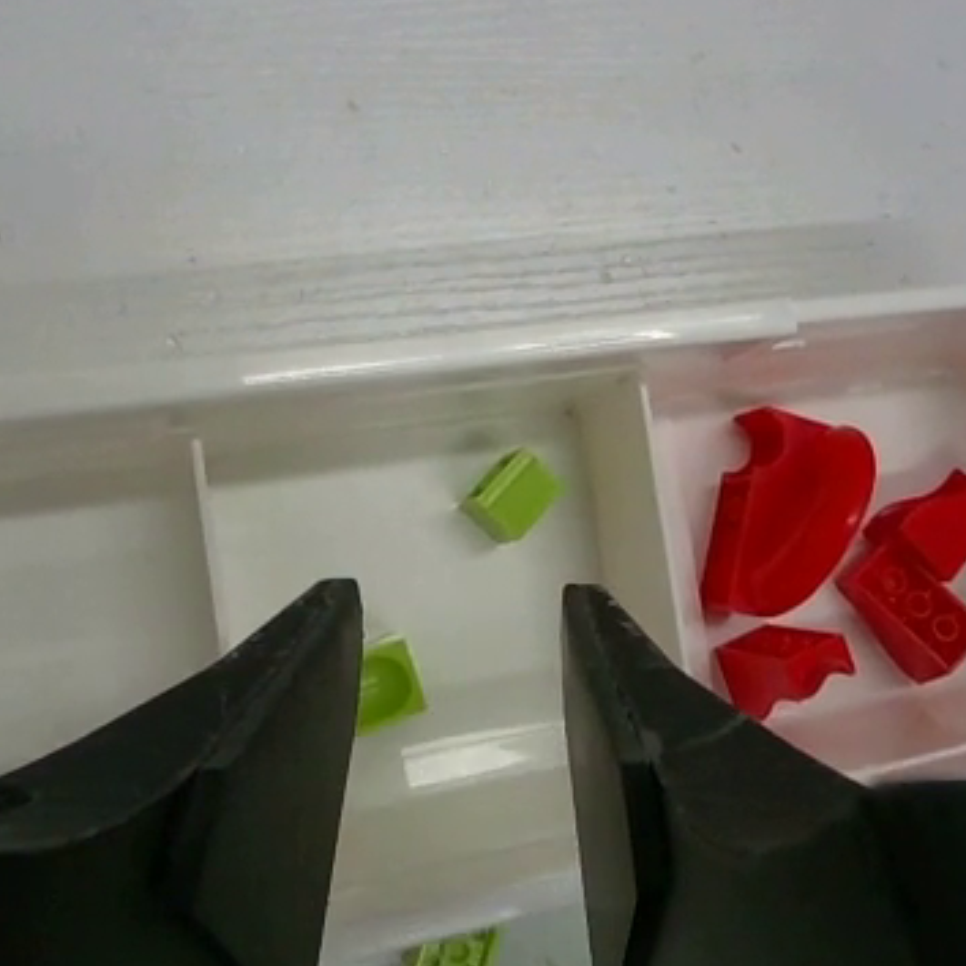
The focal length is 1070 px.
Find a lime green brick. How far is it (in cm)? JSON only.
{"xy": [391, 694], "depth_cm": 21.9}
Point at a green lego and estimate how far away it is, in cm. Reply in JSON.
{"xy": [514, 495], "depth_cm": 22.3}
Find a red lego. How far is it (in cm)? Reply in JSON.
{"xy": [773, 664], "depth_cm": 23.6}
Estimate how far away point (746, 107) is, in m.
0.269
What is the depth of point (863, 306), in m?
0.205
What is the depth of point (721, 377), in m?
0.234
